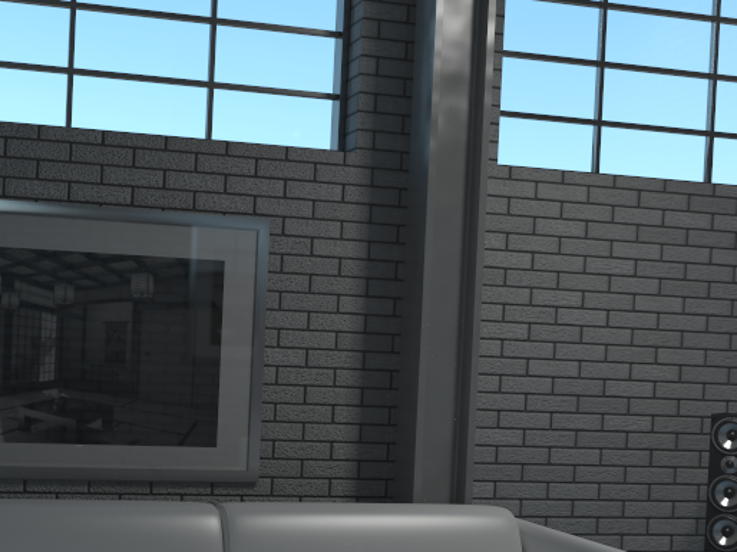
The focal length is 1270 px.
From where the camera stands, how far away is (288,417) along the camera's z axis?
193 inches

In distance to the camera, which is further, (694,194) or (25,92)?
(694,194)

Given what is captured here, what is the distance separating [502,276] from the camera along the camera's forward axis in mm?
5222

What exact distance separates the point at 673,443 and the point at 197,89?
247cm

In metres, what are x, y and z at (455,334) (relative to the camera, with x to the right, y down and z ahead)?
(0.33, 0.23, 4.91)

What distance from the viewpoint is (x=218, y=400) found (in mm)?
4779

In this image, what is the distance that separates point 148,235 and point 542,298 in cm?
165

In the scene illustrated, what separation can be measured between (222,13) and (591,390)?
84.2 inches

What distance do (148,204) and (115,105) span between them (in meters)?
0.45

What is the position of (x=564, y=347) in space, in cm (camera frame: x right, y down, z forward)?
(80, 30, 531)

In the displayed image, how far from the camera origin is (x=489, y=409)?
5.18m

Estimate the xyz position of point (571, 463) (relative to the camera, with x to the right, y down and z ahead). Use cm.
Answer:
(83, 78, 530)

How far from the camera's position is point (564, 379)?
5.30m

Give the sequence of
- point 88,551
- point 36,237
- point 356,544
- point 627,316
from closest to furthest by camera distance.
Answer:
point 88,551, point 356,544, point 36,237, point 627,316

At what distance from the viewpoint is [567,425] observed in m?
5.30

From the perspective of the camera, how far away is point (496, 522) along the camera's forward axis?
4370 mm

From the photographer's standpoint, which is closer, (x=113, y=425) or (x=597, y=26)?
(x=113, y=425)

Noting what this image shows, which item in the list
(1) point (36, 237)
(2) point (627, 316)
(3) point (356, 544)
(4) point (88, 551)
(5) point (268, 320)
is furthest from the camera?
(2) point (627, 316)

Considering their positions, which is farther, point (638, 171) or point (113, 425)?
point (638, 171)

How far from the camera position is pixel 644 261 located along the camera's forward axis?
545cm

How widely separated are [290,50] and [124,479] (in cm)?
183

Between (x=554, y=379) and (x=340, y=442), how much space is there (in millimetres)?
953

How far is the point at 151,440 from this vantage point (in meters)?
4.68
